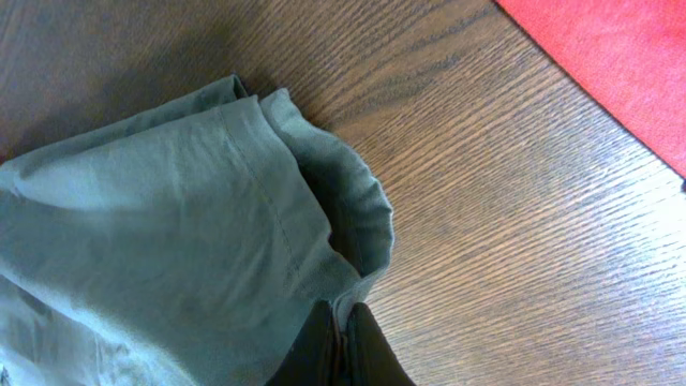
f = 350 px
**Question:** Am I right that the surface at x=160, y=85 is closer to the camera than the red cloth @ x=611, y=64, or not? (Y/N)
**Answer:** N

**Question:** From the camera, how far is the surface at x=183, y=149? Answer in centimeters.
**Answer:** Depth: 18.1 cm.

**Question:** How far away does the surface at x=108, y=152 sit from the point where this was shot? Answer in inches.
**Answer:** I'd estimate 7.8 in.

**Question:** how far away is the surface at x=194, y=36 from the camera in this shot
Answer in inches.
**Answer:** Close to 6.7 in.

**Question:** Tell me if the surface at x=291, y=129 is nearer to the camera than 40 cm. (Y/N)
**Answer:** Y

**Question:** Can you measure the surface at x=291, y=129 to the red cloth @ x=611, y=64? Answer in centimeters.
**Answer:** approx 12.5 cm

